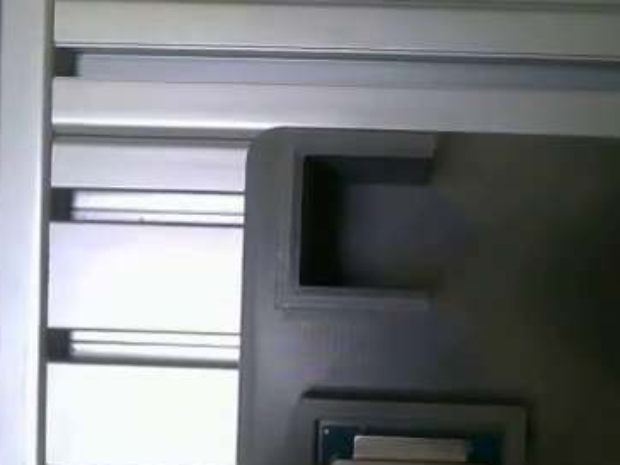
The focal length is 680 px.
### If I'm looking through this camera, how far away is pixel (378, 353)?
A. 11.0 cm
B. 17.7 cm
B

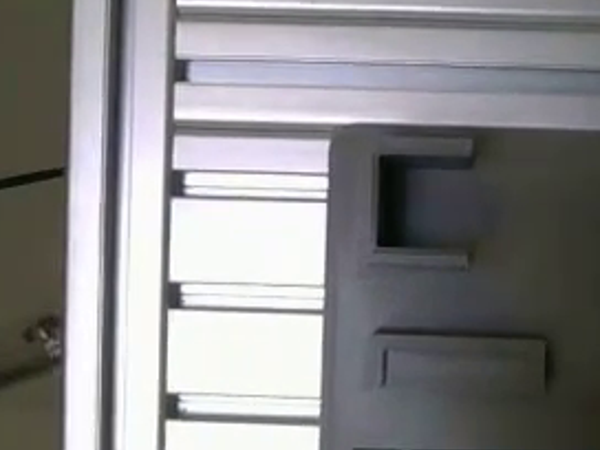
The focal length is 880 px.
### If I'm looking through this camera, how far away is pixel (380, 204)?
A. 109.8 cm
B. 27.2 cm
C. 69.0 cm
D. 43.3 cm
B

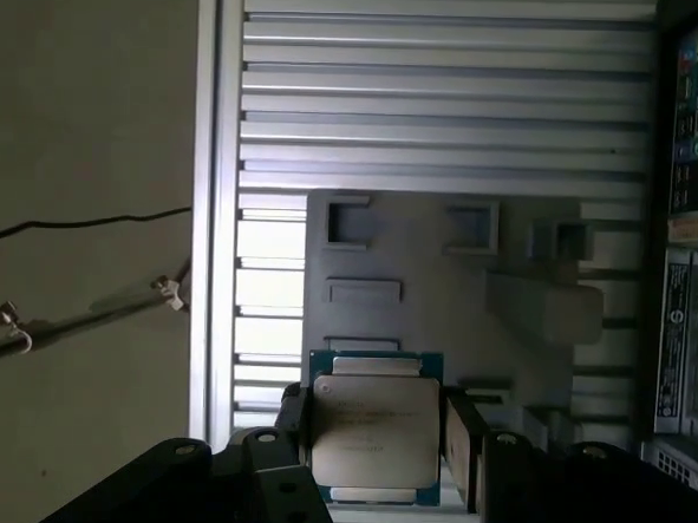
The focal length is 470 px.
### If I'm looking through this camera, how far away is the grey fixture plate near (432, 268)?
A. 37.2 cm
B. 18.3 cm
A

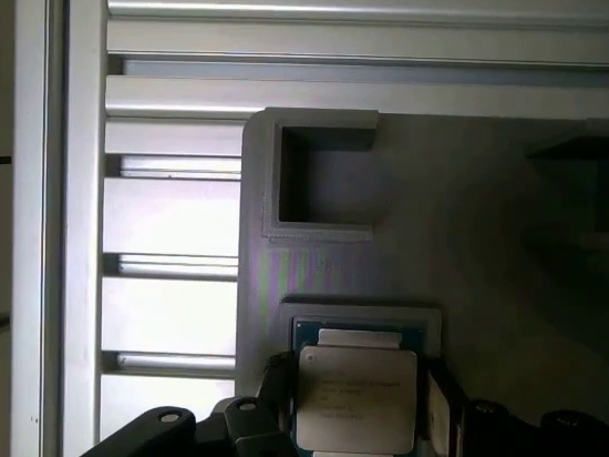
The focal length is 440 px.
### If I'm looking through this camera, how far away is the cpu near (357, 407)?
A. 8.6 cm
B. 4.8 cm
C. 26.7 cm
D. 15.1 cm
D

